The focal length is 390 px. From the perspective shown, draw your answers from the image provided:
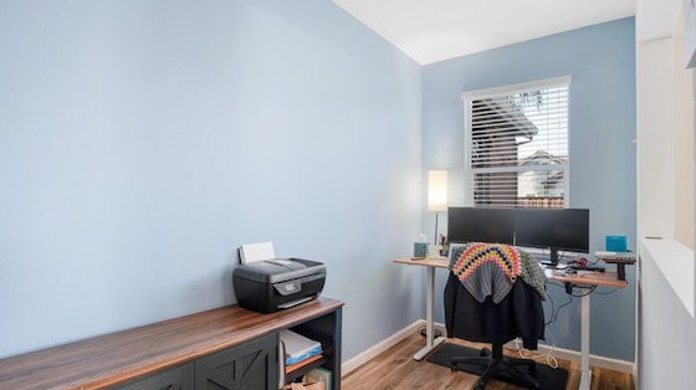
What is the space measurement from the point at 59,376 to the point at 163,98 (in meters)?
1.18

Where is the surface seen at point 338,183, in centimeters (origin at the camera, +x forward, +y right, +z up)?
(288, -7, 8)

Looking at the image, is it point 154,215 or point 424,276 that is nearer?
point 154,215

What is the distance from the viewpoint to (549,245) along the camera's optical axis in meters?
3.00

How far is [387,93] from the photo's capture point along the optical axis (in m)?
3.49

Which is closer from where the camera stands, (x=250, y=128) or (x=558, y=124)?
(x=250, y=128)

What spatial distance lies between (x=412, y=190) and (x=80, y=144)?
2897mm

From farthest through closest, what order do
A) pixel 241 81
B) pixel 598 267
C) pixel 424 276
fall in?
pixel 424 276, pixel 598 267, pixel 241 81

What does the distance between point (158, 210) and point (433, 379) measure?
224 centimetres

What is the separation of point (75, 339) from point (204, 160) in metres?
0.94

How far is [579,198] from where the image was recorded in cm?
325

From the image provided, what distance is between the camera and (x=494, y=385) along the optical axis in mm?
2776

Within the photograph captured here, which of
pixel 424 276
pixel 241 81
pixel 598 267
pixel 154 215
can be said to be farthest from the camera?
pixel 424 276

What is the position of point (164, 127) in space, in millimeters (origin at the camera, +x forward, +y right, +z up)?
(1790, -847, 312)

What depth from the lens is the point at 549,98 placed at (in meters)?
3.46

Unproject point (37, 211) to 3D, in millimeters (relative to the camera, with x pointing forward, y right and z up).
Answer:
(1382, -1126, -61)

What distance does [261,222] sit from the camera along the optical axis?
2255 mm

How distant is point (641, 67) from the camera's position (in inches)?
99.0

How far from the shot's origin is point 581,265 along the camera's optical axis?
2.95 metres

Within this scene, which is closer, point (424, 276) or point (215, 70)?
point (215, 70)

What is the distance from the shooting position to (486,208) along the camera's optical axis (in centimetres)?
350

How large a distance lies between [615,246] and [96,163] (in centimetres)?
314

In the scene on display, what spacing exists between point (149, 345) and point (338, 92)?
82.1 inches
